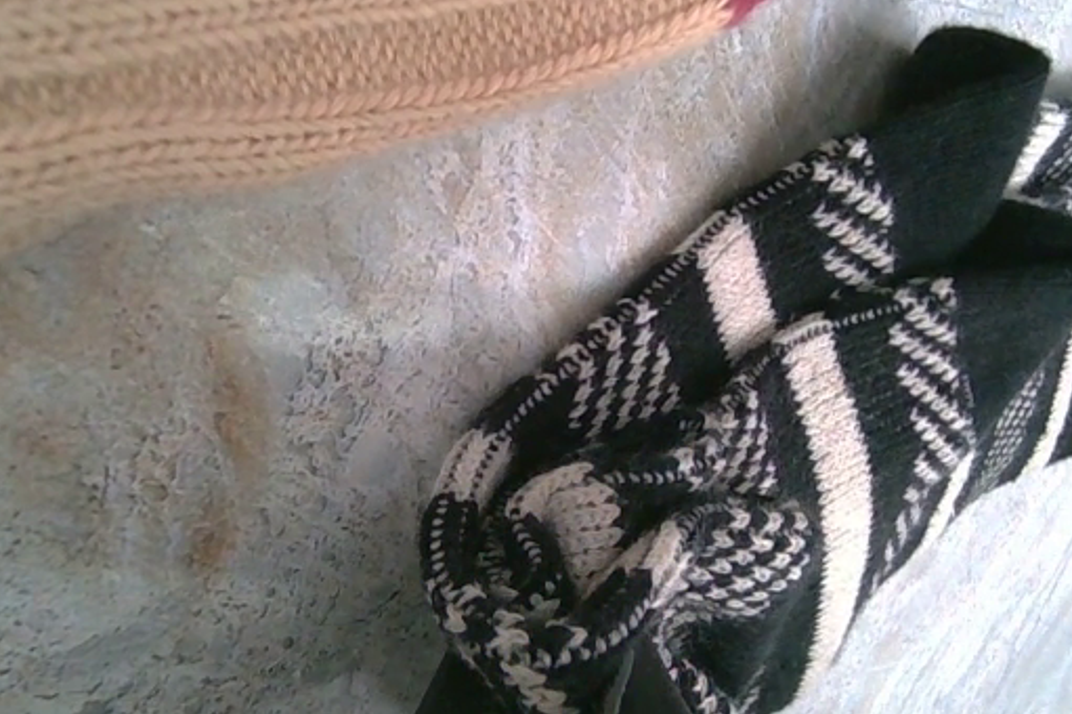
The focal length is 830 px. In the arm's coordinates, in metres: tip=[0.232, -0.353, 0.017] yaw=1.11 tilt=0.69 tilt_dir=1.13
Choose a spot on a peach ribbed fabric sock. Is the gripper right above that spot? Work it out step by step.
Peach ribbed fabric sock: at (110, 19)
Spot straight below the gripper: (494, 580)
Gap right in the image ≈ -0.033 m
Gap up in the image ≈ 0.069 m
Image right, in the arm's axes = (cos(yaw), sin(yaw)) = (cos(1.11), sin(1.11)) = (0.445, 0.896)
Image up, in the arm's axes = (-sin(yaw), cos(yaw)) = (-0.896, 0.445)
Move = gap right × image right + gap up × image up = -0.033 × (0.445, 0.896) + 0.069 × (-0.896, 0.445) = (-0.077, 0.001) m
Goal = tip + move = (0.232, -0.353) + (-0.077, 0.001) = (0.155, -0.352) m
Length of the move = √((-0.077)² + 0.001²) = 0.077 m
Lined up (within 0.02 m)? 0.077 ≥ 0.02, so no
